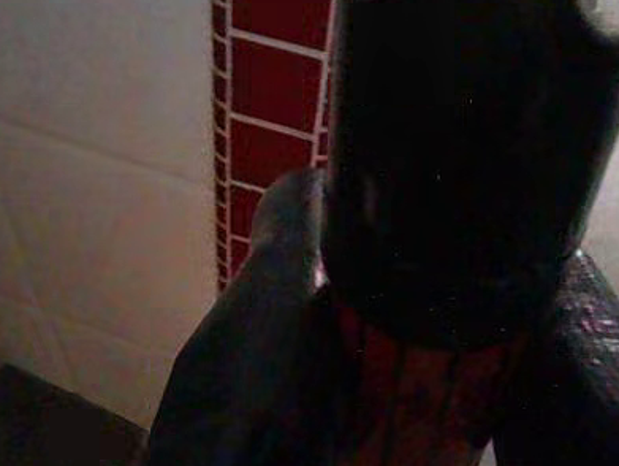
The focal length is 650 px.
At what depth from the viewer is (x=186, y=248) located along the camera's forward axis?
1.427 ft

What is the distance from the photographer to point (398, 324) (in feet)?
0.20

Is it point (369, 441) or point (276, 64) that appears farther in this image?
point (276, 64)

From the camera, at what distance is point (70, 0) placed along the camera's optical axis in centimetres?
31.3

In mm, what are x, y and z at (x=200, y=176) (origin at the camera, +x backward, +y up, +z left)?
(-374, 33, 62)

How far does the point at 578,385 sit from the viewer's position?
0.197 ft

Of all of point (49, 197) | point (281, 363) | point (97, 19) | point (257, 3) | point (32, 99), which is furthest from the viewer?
point (49, 197)

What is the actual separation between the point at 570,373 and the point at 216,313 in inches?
1.39

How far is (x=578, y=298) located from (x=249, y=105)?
0.858ft

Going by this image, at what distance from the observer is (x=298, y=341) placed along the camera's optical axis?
6.2cm

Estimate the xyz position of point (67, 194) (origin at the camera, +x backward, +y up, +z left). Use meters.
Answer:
(-0.440, 0.027, 0.160)

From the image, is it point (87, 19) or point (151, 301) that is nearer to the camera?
point (87, 19)

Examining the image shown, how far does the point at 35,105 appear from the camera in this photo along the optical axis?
15.09 inches

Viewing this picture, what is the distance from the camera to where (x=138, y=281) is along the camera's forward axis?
0.49m

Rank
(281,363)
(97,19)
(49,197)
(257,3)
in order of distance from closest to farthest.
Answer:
(281,363)
(257,3)
(97,19)
(49,197)

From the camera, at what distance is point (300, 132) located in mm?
313

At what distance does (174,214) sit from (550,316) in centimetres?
36.4

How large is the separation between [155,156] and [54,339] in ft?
1.09

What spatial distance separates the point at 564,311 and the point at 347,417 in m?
0.03

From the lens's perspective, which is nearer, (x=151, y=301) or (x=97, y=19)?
(x=97, y=19)

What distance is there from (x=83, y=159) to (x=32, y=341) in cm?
31.6

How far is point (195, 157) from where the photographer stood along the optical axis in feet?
1.19

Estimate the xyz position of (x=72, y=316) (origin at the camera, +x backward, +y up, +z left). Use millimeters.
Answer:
(-581, -70, 204)
